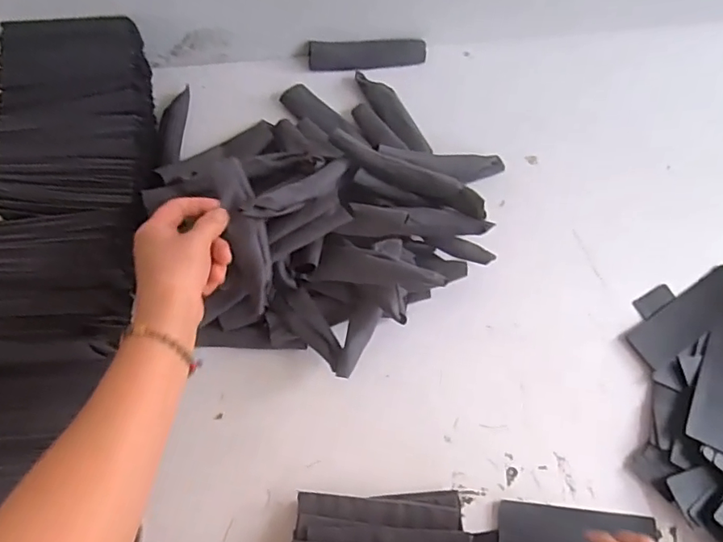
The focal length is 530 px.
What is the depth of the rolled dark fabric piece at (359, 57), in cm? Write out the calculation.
Opposite edges: (308, 56), (426, 53)
Real size ≈ 15.5 cm
Size in the image = √((426 - 308)² + (56 - 53)²) = 118 px
Distance from the camera = focal length · real size / size in the image = 530 · 15.5 / 118 = 69.6 cm
